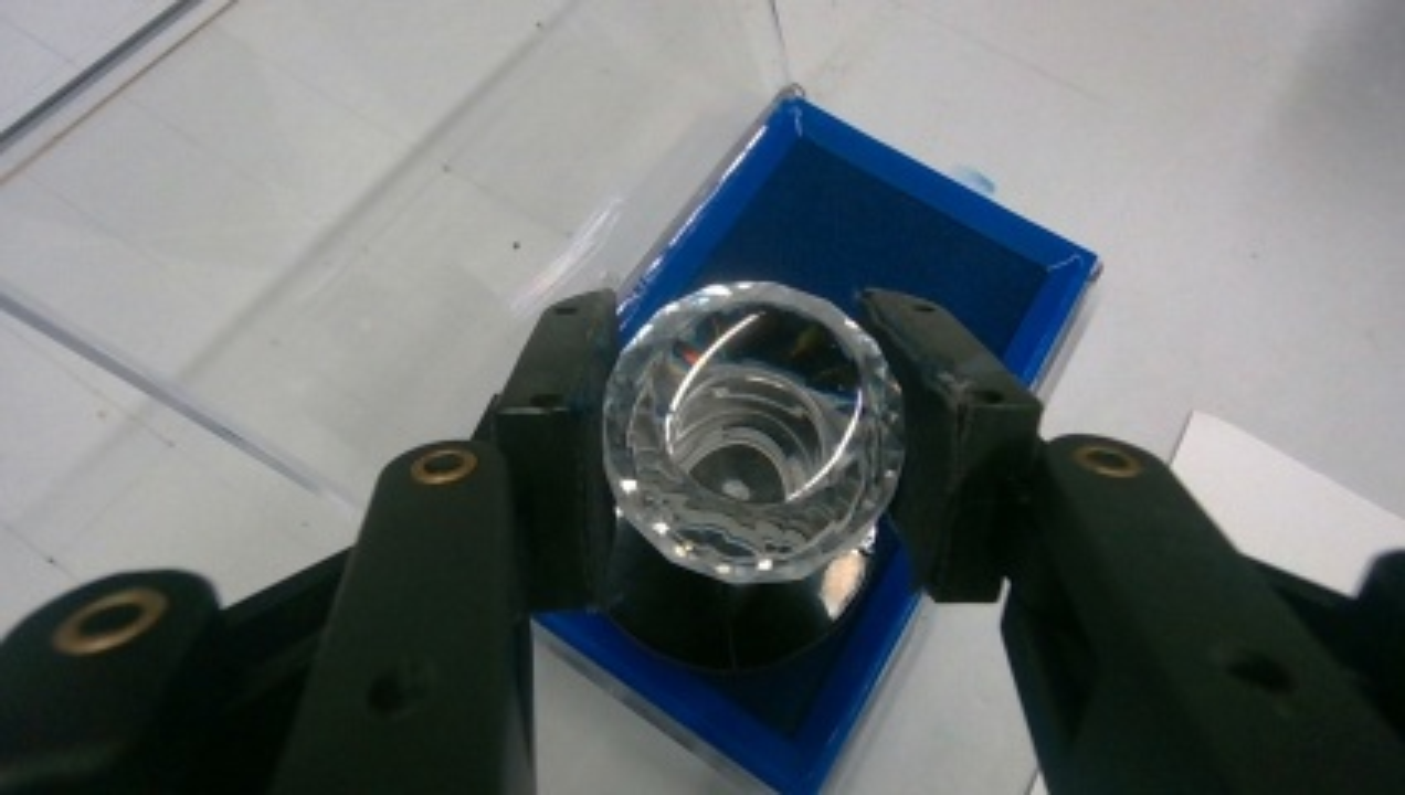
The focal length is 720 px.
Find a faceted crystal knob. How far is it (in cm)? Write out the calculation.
Pixel: (753, 399)
Edge pixels: (753, 283), (753, 581)
Apparent span = 581 - 283 = 298 px
True span ~ 4.0 cm
Distance = focal length * true span / apparent span = 720 * 4.0 / 298 = 9.7 cm
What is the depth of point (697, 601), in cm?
10.7
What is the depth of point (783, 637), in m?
0.12
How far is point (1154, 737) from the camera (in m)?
0.05
